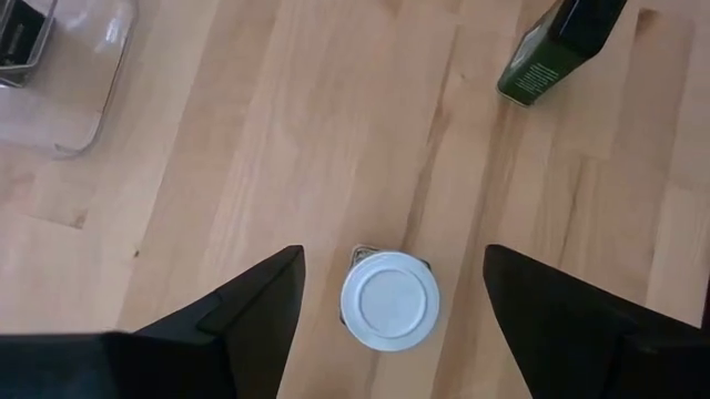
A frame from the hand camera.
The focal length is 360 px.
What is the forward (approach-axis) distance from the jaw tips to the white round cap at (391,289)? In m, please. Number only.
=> 0.041
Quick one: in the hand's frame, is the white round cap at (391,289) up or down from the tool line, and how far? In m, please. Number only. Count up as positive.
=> -0.036
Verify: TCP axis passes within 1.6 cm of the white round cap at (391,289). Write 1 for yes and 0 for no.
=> 0
